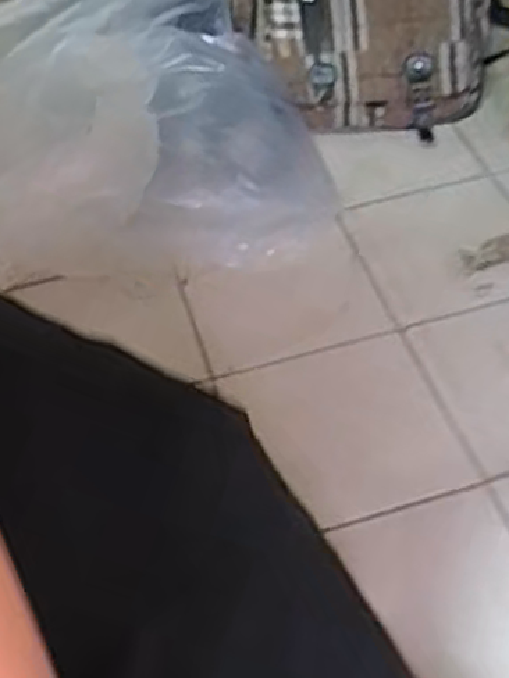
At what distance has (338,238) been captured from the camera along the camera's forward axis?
1.046m

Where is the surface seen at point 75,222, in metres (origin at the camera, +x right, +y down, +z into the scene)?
(-0.148, -0.096, 0.796)

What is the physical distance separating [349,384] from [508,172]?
0.364m

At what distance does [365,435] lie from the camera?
87.2 cm

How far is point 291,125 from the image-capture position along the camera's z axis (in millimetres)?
1059

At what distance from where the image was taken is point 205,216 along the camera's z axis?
3.199ft

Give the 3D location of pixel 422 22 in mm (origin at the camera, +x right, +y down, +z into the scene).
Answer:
(196, -371, 1106)

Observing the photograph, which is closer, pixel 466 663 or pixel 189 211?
pixel 466 663

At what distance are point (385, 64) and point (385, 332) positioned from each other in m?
0.358

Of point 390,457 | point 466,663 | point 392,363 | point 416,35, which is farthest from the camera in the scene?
point 416,35

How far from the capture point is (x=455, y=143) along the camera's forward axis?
1.182m

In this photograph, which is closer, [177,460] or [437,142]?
[177,460]

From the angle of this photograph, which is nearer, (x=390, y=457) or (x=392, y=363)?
(x=390, y=457)

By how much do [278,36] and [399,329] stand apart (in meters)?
0.397

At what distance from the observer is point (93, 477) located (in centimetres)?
29.3

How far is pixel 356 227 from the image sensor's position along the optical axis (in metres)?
1.060

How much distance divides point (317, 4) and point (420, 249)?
320mm

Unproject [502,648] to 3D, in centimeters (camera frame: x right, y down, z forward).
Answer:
(18.9, 23.5, 73.3)

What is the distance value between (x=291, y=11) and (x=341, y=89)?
109mm

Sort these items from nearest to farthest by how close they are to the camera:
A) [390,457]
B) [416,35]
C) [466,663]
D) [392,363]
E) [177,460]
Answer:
[177,460], [466,663], [390,457], [392,363], [416,35]

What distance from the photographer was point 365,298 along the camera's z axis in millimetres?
1000

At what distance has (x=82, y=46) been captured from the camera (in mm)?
898

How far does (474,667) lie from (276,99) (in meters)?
0.627
